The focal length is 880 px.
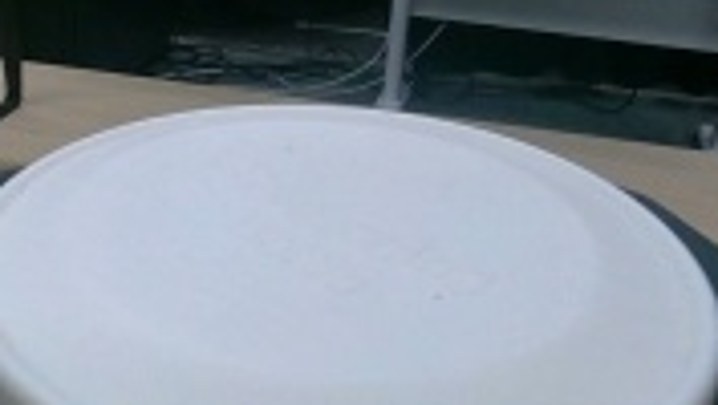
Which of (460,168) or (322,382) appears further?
(460,168)

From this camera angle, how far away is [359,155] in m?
0.09

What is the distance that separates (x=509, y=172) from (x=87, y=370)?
0.158ft

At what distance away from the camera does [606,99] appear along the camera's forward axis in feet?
7.80

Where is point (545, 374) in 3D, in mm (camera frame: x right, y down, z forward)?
(13, 12, 66)

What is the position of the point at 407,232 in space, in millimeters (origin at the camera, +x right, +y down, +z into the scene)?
(4, 3, 79)

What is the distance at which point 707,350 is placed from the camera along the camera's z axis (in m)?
0.07

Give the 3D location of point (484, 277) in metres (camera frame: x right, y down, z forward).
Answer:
(0.010, 0.006, 0.075)

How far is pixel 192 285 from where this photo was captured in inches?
2.72

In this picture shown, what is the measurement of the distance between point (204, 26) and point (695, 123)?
1328 millimetres

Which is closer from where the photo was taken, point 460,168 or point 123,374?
point 123,374

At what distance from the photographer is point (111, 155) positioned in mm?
85

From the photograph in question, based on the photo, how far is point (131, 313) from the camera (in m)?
0.07

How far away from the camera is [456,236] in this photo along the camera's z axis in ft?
0.26

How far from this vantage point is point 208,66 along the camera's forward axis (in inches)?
98.69

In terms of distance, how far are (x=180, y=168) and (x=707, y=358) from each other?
47mm

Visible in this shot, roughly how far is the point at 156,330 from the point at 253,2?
2530mm

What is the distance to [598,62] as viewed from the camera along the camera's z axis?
2.34m

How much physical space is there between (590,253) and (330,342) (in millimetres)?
27
